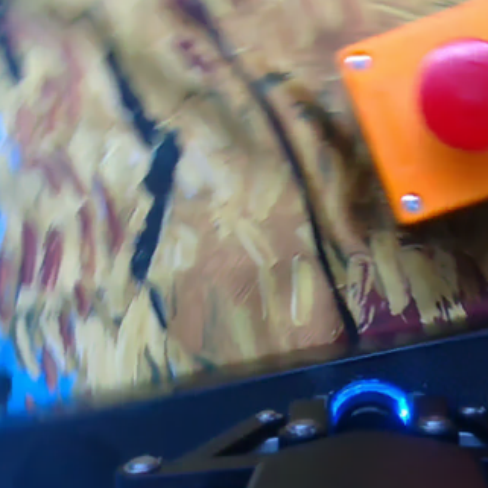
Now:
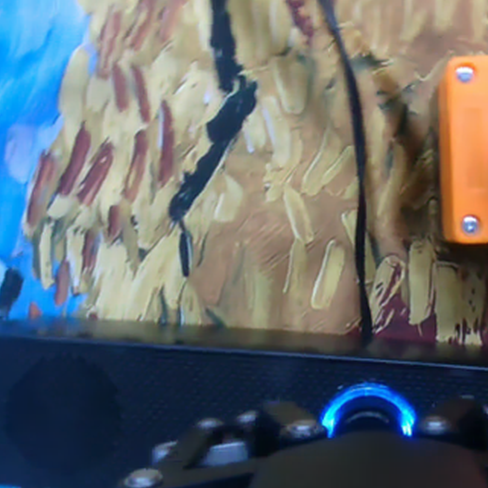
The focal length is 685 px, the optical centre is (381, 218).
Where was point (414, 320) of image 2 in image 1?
[395, 309]
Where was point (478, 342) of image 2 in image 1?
[462, 314]
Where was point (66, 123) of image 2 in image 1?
[8, 221]
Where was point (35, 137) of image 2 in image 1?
out of view
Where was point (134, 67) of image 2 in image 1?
[56, 151]
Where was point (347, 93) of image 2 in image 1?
[264, 114]
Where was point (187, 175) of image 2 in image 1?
[138, 235]
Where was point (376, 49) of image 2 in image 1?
[279, 64]
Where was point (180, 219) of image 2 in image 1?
[144, 278]
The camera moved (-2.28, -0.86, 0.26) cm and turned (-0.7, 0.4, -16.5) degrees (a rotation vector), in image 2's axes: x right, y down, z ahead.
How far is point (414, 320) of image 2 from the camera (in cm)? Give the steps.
Same point in image 1: (395, 309)
Lens distortion: small
Without the rotation = (395, 309) rotated by (0.7, -0.4, 16.5) degrees = (365, 300)
Shift in x = 365 − 414 = -49 px
Pixels from centre = 365 − 381 = -16 px
Depth = (focal length × move right − pixels from centre × move ahead) ÷ shift = (685 × (-2.28) − (-16) × 0.26) ÷ (-49) = (-1561.8 − (-4.16)) ÷ (-49) = -1557.64 ÷ (-49) = 31.8 cm
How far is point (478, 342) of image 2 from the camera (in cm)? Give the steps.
Same point in image 1: (462, 314)
Lens distortion: small
Without the rotation = (462, 314) rotated by (0.7, -0.4, 16.5) degrees = (428, 324)
Shift in x = 428 − 478 = -50 px
Pixels from centre = 428 − 381 = 47 px
Depth = (focal length × move right − pixels from centre × move ahead) ÷ shift = (685 × (-2.28) − 47 × 0.26) ÷ (-50) = (-1561.8 − 12.22) ÷ (-50) = -1574.02 ÷ (-50) = 31.5 cm
